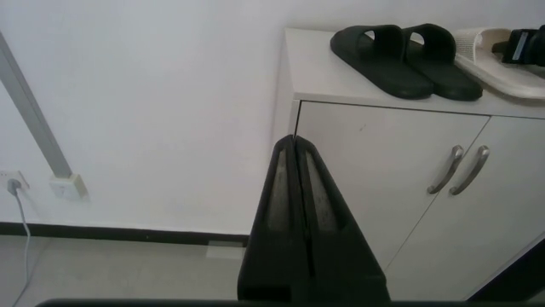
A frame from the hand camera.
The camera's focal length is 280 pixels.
Estimate the camera's range to the black slippers at <407, 57>. Measure in mm. No need to be exact. Just the number.

462

From the camera, how far is the surface at <28, 229> in mm? No need to be exact. Just the number.

961

What distance separates the surface at <371, 227> from the camera in mm? No need to be exact. Just the number.

549

quick q: the surface at <29, 138> farther from cam than the surface at <372, 223>? (Y/N)

Y.

Okay, the surface at <318, 53> versus the surface at <496, 269>: which one's closer to the camera?

surface at <318, 53>

Estimate how far from the lens the surface at <108, 143> is. Measure in mm. No need to be exact. Just the number.

787

